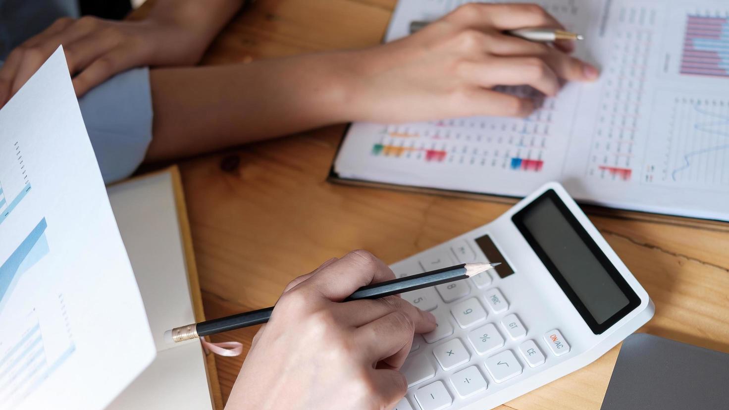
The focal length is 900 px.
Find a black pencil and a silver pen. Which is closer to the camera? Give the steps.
Black pencil: pixel (356, 296), depth ~ 47.5 cm
Silver pen: pixel (522, 32), depth ~ 61.9 cm
Compare the depths: 47.5 < 61.9
Answer: black pencil
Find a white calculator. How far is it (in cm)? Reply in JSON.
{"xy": [511, 314], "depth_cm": 50.0}
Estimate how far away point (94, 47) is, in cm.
60.1
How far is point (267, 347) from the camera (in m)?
0.466
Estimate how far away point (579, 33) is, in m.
0.648
